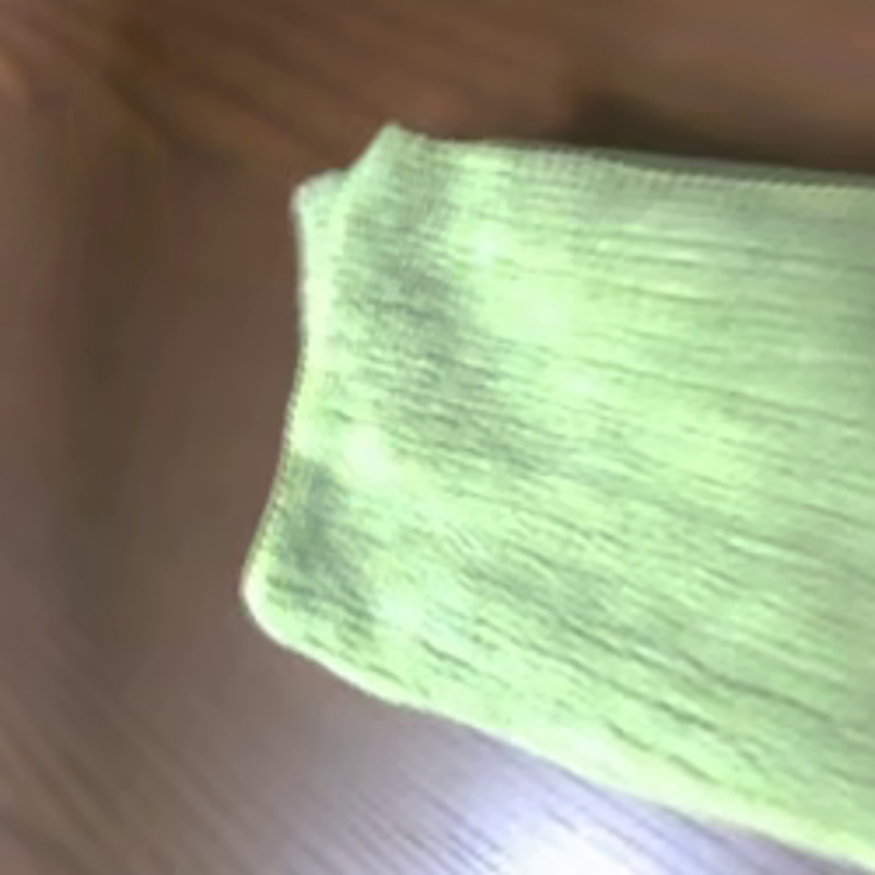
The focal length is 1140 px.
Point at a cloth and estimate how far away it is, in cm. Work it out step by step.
Pixel: (743, 442)
Edges: (688, 809), (770, 170)
Span in pixels = sqrt((770 - 688)^2 + (809 - 170)^2) = 644 px
True span ≈ 10.2 cm
Depth = focal length * true span / span in pixels = 1140 * 10.2 / 644 = 18.1 cm
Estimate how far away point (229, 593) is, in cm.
28.3
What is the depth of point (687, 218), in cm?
18.6
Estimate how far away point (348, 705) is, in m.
0.256
